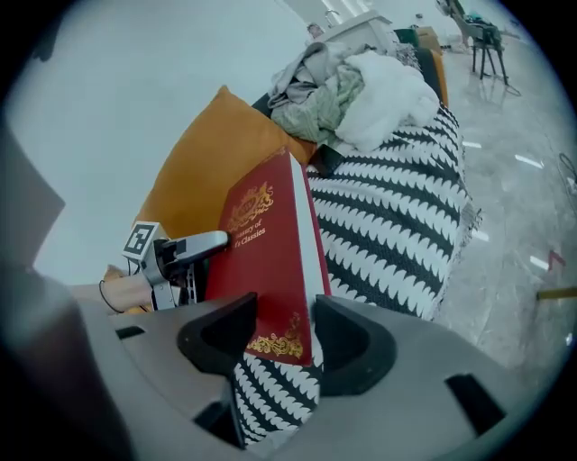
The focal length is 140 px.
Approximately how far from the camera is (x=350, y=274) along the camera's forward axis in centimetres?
21.2

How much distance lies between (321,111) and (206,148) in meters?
0.330

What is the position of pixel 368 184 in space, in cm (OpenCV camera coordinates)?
(16.7, -9.6, 25.8)

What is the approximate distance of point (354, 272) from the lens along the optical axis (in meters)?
0.209

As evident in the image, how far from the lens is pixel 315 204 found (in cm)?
33.3

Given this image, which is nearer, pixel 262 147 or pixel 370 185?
pixel 370 185

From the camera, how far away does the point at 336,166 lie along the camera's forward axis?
337 millimetres

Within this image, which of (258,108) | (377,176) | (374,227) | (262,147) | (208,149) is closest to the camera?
(374,227)

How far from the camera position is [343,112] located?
281 millimetres

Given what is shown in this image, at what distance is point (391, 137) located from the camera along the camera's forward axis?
0.254 metres

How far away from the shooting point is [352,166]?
0.309m

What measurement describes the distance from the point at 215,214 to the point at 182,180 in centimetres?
12.4

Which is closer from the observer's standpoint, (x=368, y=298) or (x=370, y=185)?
(x=368, y=298)

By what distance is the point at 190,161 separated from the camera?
27.7cm

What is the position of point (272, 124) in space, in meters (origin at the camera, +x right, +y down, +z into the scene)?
(-0.050, -0.310, 0.345)

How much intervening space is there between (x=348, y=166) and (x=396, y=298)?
0.309 metres

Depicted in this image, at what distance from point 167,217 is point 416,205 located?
0.543 m

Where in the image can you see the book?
[262, 235]
